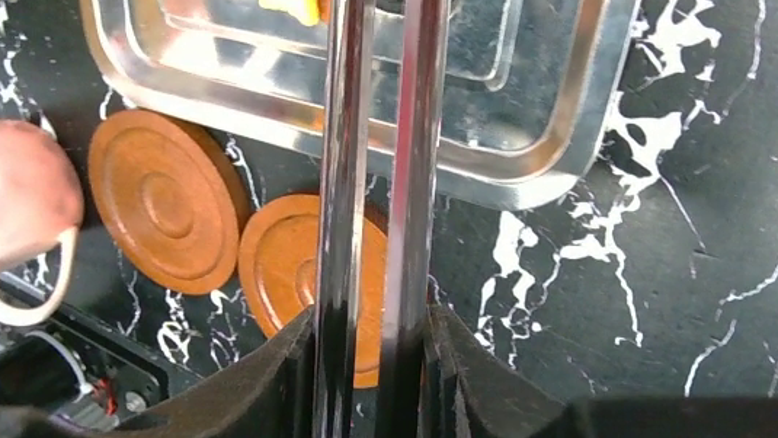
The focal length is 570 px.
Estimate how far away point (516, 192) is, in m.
0.222
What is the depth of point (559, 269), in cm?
24.0
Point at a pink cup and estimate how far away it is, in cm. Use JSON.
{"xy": [10, 195], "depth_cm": 31.7}
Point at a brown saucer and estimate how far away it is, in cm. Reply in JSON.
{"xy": [167, 191], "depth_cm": 31.5}
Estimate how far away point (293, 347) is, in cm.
10.8
